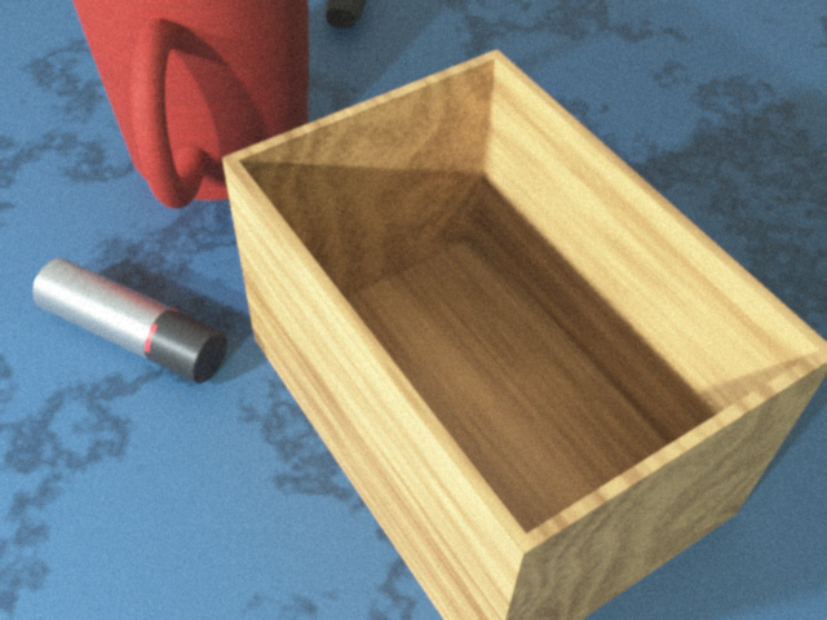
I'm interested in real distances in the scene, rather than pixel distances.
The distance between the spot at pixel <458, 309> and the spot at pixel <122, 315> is 11.1 cm.
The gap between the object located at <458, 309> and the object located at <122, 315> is 1.0 cm.
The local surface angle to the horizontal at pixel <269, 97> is 86°.
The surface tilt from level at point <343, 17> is 89°.
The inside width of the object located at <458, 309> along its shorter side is 8.5 cm.
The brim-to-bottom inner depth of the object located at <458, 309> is 7.9 cm.
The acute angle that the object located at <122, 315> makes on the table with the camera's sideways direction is 28°.
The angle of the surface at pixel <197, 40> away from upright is 3°.
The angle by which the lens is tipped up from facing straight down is 38°.
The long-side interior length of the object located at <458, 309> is 12.8 cm.
